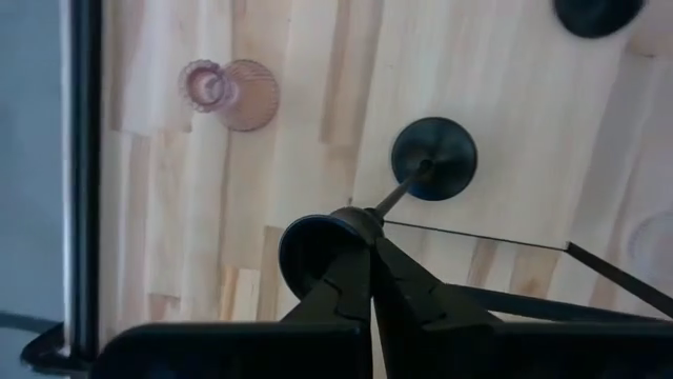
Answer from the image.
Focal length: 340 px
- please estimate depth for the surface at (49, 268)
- From where the picture was taken, the surface at (49, 268) is about 59.7 inches away.
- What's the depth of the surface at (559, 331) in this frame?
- Measured from the camera, the surface at (559, 331) is 1.4 inches away.
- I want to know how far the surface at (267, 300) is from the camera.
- Seen from the camera, the surface at (267, 300) lies at a depth of 16.0 inches.
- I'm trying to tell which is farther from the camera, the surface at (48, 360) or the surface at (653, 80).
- From the camera's viewpoint, the farther of the surface at (48, 360) and the surface at (653, 80) is the surface at (48, 360).
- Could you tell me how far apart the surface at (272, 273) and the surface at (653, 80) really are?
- The vector from the surface at (272, 273) to the surface at (653, 80) has a length of 17.3 inches.
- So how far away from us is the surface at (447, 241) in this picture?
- Seen from the camera, the surface at (447, 241) lies at a depth of 14.5 inches.
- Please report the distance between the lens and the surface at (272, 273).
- Looking through the camera, the surface at (272, 273) is about 15.7 inches away.
